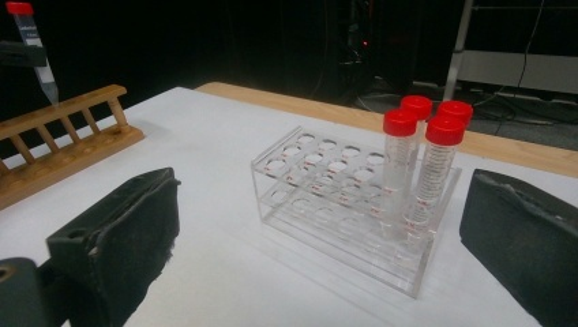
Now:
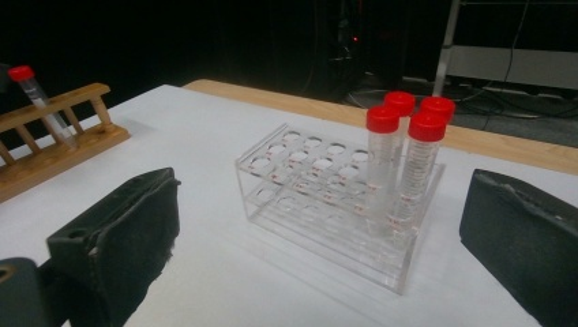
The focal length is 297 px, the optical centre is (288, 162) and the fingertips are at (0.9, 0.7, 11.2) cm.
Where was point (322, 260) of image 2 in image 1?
[335, 262]
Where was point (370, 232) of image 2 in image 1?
[384, 235]
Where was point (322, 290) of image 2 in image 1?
[335, 292]
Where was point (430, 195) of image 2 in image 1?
[446, 199]
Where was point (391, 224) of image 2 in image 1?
[407, 226]
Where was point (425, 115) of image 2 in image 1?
[444, 119]
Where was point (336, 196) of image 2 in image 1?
[350, 199]
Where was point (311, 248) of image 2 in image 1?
[324, 250]
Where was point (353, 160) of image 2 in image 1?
[368, 163]
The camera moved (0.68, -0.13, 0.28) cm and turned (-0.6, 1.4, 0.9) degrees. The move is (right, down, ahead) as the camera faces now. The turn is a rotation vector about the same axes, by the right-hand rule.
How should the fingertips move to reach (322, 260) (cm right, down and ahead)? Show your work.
Match in image 1: (335, 262)
Lens distortion: small
With the camera's turn undone = (335, 262) rotated by (0.6, -1.4, -0.9) degrees = (329, 258)
Parallax in x = 329 - 322 = 7 px, too small to triangulate
Depth by eye ≈ 25.3 cm
Right of the camera = (x - centre x) * depth / focal length = (322 - 288) * 25.3 / 297 = 2.9 cm
Down from the camera = (y - centre y) * depth / focal length = (260 - 162) * 25.3 / 297 = 8.3 cm
Offset = (right, down, depth) - fingertips = (2.9, 8.3, 25.3) - (0.9, 0.7, 11.2) = (2.0, 7.6, 14.1) cm
Would the fingertips close on that exact spot? no
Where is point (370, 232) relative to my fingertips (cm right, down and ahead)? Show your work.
Match in image 1: (384, 235)
Lens distortion: small
With the camera's turn undone = (384, 235) rotated by (0.6, -1.4, -0.9) degrees = (377, 230)
Parallax in x = 377 - 370 = 7 px, too small to triangulate
Depth by eye ≈ 25.5 cm
Right of the camera = (x - centre x) * depth / focal length = (370 - 288) * 25.5 / 297 = 7.0 cm
Down from the camera = (y - centre y) * depth / focal length = (232 - 162) * 25.5 / 297 = 6.0 cm
Offset = (right, down, depth) - fingertips = (7.0, 6.0, 25.5) - (0.9, 0.7, 11.2) = (6.1, 5.3, 14.3) cm
Would the fingertips close on that exact spot? no
